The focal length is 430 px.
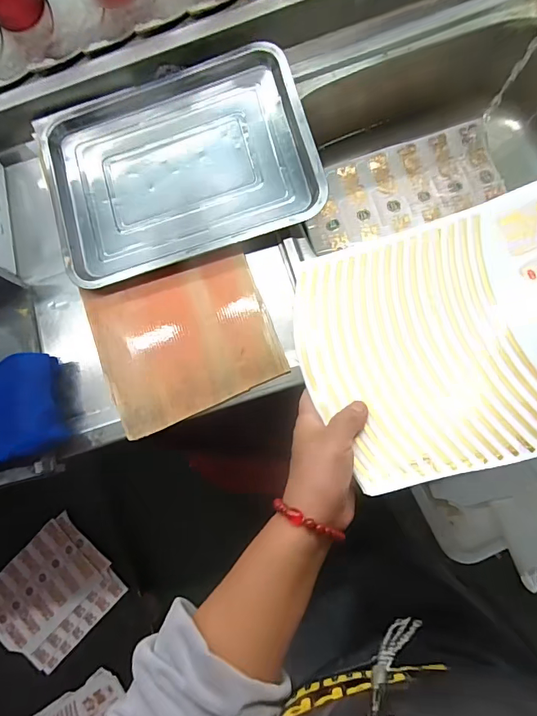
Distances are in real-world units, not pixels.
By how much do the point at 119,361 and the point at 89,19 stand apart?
0.486 meters

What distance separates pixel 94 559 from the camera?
3.618ft

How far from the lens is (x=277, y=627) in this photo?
30.0 cm

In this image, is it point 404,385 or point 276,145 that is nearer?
point 404,385

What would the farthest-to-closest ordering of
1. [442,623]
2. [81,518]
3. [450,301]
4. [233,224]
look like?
[81,518], [233,224], [442,623], [450,301]

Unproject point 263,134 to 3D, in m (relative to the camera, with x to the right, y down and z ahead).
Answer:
(-0.007, -0.296, 0.566)

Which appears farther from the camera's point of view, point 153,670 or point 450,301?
point 450,301

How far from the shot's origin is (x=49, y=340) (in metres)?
0.565

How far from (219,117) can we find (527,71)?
45.8 centimetres

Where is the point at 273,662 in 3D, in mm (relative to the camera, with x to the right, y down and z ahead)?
(3, 215, 303)

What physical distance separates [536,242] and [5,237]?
2.098ft

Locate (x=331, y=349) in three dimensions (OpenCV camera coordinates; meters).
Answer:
(0.060, -0.008, 0.412)

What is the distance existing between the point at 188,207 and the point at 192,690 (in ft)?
1.663

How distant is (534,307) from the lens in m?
0.396

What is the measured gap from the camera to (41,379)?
0.513 meters

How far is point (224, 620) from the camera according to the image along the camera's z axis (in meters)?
0.290

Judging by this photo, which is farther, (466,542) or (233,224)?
(466,542)

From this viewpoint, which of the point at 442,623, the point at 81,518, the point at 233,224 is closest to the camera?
the point at 442,623

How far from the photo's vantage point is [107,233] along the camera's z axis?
57.2 cm

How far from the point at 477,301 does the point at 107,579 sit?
1118mm

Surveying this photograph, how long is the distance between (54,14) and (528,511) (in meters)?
1.178

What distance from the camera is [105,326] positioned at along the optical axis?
0.550 metres

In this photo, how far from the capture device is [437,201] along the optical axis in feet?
2.165
